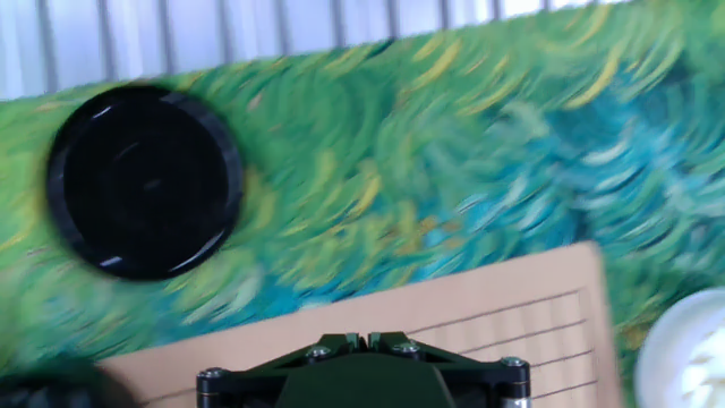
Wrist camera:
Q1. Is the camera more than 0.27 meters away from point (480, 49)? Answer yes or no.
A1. yes

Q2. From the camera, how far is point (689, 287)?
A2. approximately 40.6 centimeters

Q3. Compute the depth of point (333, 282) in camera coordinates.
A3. approximately 37.4 centimeters

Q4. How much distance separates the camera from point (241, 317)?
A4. approximately 36.6 centimeters

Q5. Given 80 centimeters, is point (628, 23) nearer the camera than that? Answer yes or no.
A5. yes

